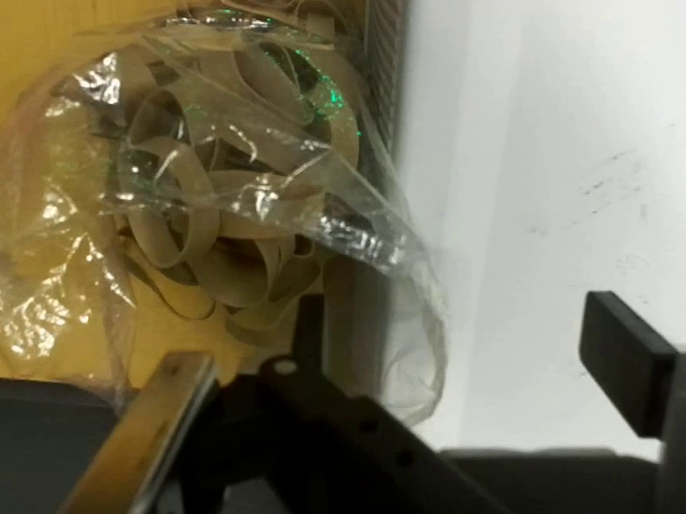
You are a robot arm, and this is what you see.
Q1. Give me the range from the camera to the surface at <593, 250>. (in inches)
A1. 9.4 inches.

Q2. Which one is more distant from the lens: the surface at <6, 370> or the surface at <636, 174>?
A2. The surface at <6, 370>.

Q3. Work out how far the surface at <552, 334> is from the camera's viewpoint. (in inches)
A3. 10.2 inches.

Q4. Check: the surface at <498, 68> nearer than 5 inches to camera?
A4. No.

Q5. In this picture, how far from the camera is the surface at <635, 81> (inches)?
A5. 8.1 inches.

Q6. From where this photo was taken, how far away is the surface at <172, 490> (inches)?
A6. 3.6 inches.

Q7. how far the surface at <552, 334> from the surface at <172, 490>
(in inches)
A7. 8.1 inches.

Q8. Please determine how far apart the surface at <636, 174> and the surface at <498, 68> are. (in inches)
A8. 2.7 inches.

